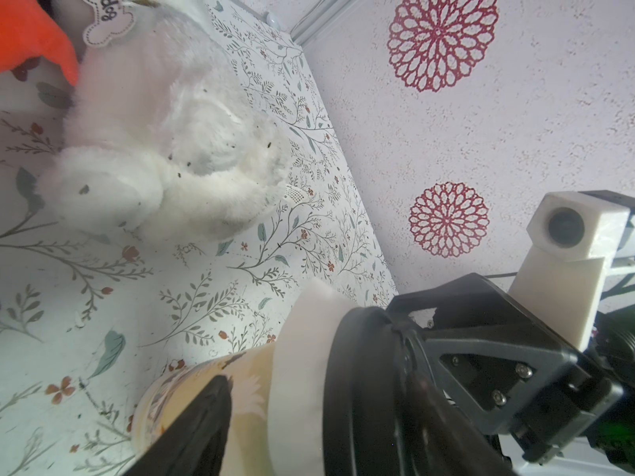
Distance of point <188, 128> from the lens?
roughly 13.5 centimetres
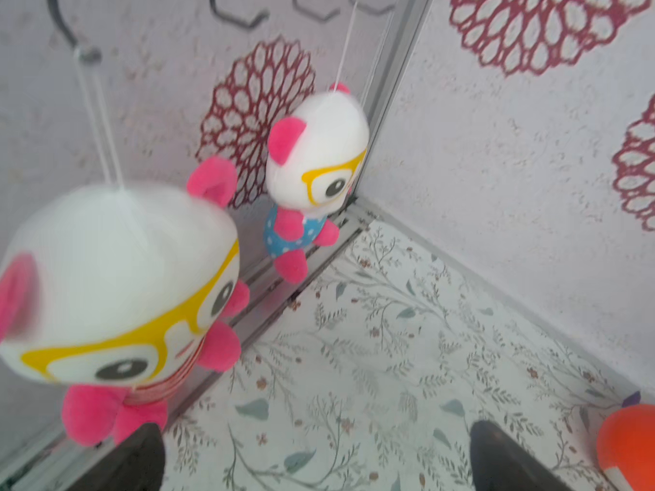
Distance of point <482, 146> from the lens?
roughly 44.3 centimetres
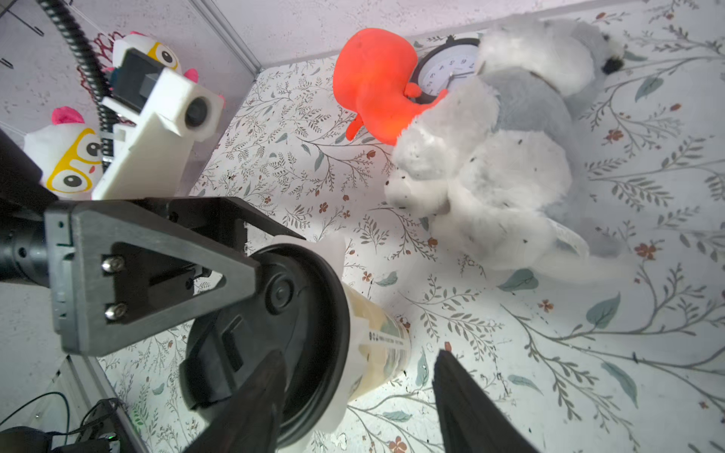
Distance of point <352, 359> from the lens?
roughly 12.4 centimetres
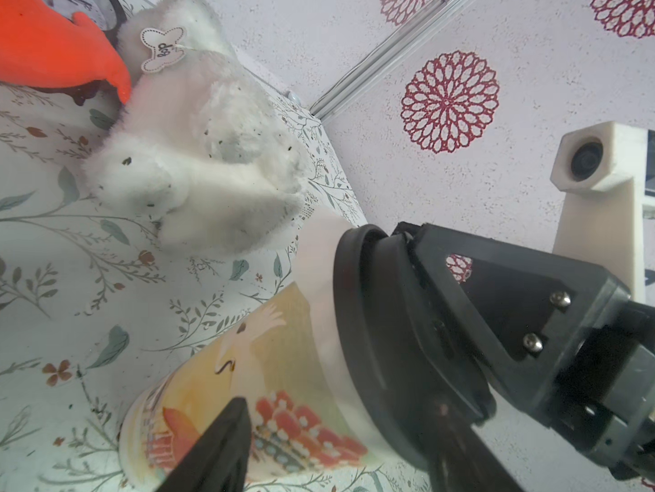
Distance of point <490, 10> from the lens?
roughly 60.3 centimetres
